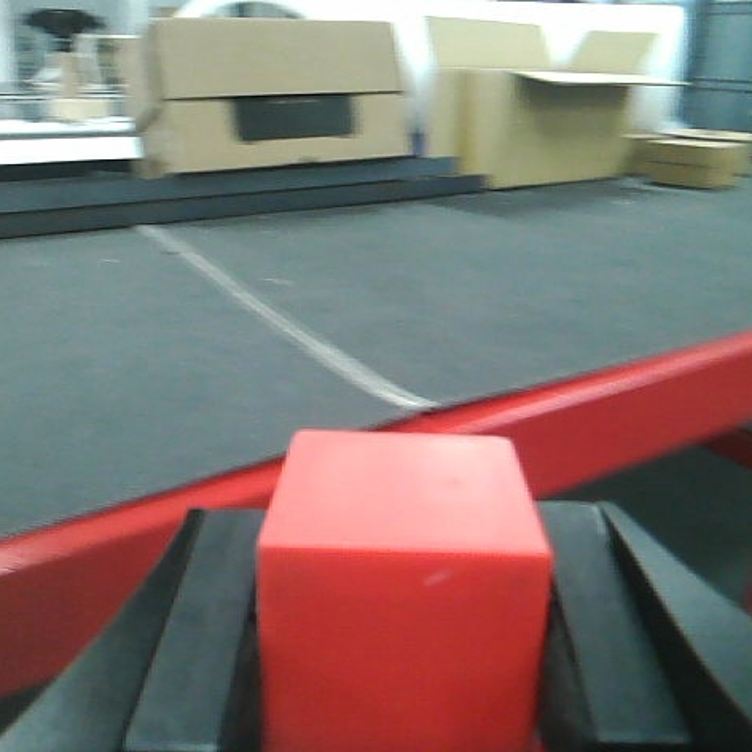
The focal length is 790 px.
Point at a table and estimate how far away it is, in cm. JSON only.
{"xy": [646, 394], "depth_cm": 77.8}
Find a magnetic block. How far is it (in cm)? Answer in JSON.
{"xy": [405, 603], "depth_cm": 9.1}
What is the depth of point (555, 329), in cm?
90.9
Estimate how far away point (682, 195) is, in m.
2.011
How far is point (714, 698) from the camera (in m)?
0.071
